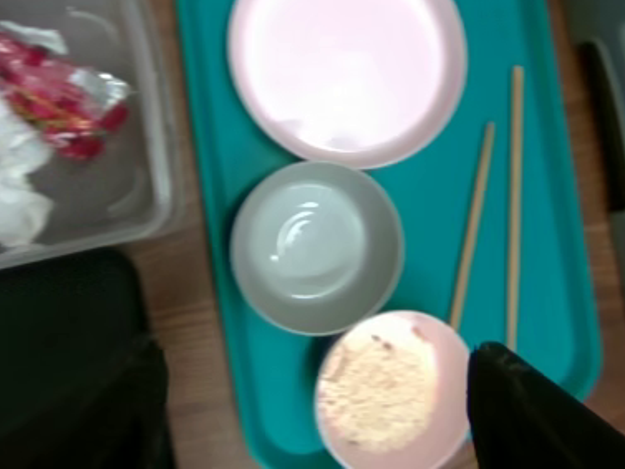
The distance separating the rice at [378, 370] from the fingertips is 34.1 cm.
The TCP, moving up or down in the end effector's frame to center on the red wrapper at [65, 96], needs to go 4.2 cm down.
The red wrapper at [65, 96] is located 33.0 cm from the end effector's fingertips.
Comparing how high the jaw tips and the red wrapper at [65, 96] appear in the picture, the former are lower.
